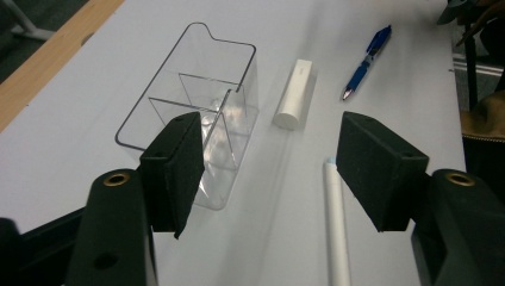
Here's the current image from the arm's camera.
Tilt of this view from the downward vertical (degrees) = 31
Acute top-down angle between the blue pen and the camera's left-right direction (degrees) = 56
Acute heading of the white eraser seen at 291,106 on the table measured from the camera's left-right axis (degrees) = 68
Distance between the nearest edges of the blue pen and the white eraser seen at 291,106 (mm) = 42
